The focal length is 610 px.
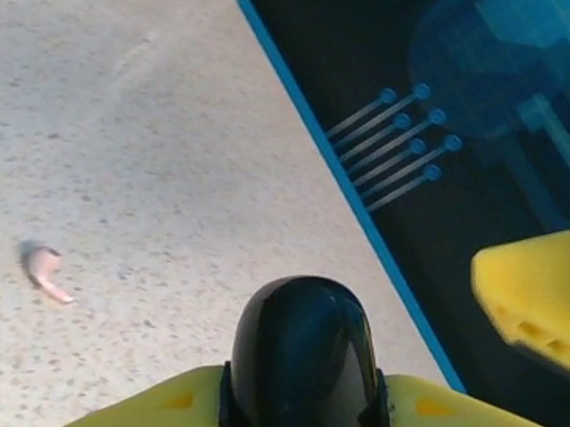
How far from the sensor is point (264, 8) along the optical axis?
0.820 meters

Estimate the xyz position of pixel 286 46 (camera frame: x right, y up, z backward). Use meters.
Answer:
(0.002, 0.225, -0.811)

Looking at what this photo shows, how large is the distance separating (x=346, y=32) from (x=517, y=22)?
0.209 m

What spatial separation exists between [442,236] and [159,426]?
2.277 feet

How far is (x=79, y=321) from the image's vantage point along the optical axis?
0.325 m

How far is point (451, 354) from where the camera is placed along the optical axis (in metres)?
0.745

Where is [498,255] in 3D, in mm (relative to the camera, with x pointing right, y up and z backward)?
(76, -15, -217)

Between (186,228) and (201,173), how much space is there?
7.0 centimetres

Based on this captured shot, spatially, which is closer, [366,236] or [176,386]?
[176,386]

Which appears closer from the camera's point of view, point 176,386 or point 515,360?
point 176,386

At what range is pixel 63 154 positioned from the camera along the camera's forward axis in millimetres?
377

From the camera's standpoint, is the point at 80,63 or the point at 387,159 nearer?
the point at 80,63

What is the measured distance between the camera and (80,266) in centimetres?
34.4

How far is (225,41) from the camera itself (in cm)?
66.3

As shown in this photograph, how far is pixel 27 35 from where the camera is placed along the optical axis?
403 mm

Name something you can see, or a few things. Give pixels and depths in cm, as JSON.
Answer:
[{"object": "glossy black case", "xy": [308, 412], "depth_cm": 7.3}]

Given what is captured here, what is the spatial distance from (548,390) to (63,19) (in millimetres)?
630

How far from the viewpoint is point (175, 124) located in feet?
1.631
